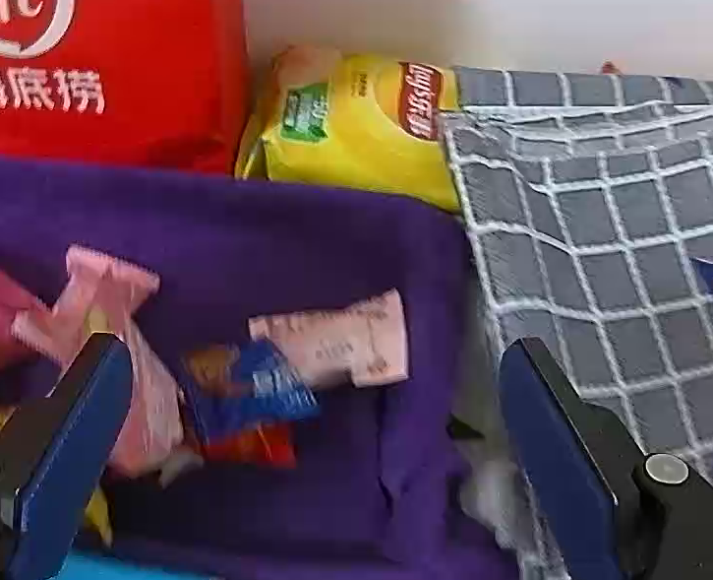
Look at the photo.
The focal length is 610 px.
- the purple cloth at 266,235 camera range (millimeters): 341
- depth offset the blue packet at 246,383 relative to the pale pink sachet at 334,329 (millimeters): -40
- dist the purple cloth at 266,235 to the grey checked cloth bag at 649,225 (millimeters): 232
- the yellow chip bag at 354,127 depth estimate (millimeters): 349
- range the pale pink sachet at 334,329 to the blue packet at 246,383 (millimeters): 59
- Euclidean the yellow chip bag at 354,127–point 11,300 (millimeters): 219
